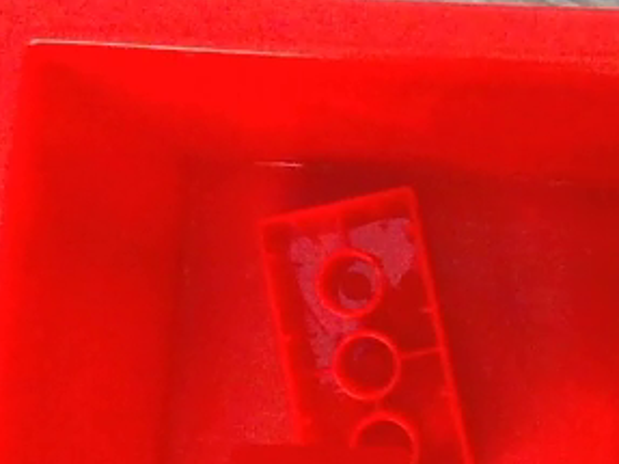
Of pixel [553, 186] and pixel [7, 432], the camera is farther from pixel [553, 186].
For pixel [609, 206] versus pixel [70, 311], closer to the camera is pixel [70, 311].
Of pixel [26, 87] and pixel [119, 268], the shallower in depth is pixel [26, 87].
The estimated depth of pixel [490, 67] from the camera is 111 mm.
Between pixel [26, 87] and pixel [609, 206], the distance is 119 mm.
